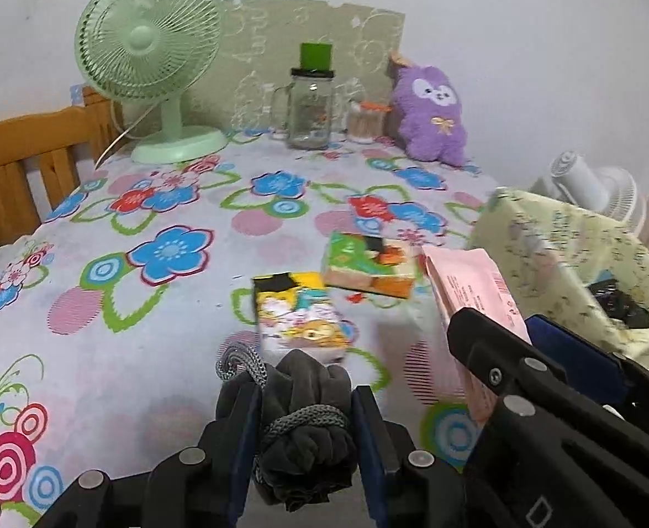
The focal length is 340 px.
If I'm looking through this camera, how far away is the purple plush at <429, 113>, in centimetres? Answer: About 56.3cm.
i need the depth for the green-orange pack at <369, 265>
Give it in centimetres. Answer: The depth is 27.4cm.
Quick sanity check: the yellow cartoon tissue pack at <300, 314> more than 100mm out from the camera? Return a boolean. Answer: True
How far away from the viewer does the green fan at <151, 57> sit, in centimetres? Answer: Estimated at 35.5cm.
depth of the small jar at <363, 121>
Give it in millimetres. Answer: Looks like 606mm.
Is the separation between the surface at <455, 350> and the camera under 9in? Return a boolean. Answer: True
